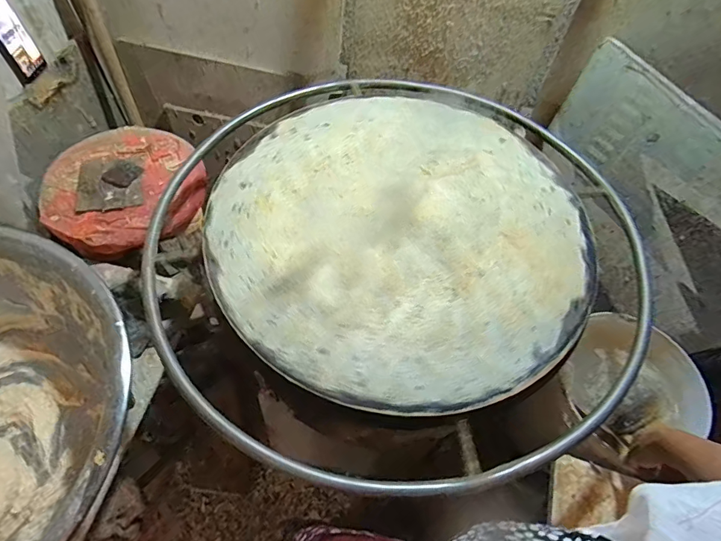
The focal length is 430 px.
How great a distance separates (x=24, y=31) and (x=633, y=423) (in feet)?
4.91

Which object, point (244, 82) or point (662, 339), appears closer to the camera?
point (662, 339)

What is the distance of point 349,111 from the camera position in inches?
34.05

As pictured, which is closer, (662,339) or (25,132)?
(662,339)

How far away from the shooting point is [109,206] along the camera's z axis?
34.05 inches

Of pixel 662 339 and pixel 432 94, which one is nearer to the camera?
pixel 662 339

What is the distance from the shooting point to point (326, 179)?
29.83 inches

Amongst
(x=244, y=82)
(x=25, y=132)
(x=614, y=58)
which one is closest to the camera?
(x=614, y=58)

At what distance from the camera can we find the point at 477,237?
71.6 centimetres

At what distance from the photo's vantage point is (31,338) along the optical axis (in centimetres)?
78.5

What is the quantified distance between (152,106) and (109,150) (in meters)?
0.39

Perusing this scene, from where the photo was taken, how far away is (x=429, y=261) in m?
0.69

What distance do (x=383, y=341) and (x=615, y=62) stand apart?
0.77m

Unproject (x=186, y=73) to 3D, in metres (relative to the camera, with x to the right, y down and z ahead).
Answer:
(-0.473, -0.536, 1.186)

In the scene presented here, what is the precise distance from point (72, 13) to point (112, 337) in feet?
3.05

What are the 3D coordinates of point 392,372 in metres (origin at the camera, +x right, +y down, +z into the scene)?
(0.043, 0.139, 0.589)

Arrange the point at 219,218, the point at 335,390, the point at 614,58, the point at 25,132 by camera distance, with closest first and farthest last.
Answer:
the point at 335,390
the point at 219,218
the point at 614,58
the point at 25,132

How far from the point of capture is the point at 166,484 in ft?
4.07

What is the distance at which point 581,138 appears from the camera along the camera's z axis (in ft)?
3.32

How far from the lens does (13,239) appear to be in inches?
27.09

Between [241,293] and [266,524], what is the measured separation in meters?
0.90

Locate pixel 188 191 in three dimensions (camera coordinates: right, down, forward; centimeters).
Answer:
(-36.5, -16.8, 92.7)

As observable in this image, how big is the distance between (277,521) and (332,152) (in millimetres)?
1030
